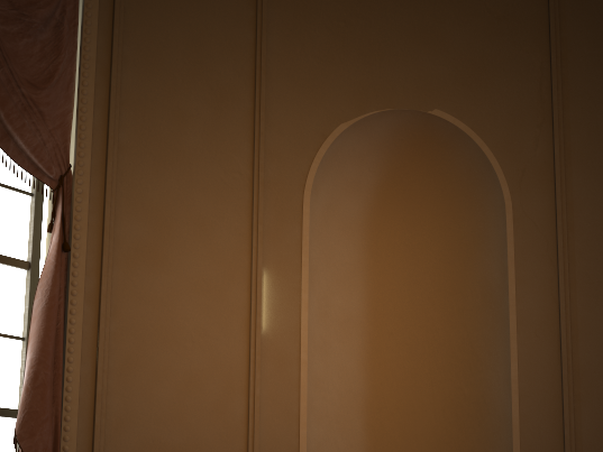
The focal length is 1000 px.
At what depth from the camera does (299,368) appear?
168 inches

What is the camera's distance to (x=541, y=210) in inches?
180

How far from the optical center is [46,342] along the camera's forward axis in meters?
3.76

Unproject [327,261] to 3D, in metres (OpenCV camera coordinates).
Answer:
(0.12, 0.17, 4.78)

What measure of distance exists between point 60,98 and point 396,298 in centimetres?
186

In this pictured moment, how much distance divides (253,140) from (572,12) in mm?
1630

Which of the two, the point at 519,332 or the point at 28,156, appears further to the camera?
the point at 519,332

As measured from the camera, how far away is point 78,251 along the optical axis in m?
4.01

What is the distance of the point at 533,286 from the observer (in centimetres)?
447

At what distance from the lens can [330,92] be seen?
15.3 ft

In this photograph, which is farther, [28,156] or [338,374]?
[338,374]

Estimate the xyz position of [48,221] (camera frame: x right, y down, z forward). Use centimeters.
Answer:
(-108, -2, 425)

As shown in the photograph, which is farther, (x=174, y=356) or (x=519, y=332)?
(x=519, y=332)

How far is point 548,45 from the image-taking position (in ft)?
15.7

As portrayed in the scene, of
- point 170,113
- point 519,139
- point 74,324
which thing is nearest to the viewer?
point 74,324

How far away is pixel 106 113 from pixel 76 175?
31 cm

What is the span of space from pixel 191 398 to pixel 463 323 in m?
1.42

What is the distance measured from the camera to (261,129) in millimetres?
4492

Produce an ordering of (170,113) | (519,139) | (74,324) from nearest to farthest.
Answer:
1. (74,324)
2. (170,113)
3. (519,139)

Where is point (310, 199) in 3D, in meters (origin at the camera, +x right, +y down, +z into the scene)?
(0.04, -0.12, 4.63)

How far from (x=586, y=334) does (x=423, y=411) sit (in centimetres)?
85

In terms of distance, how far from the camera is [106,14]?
14.3 ft

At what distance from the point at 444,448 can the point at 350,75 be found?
1.79 metres
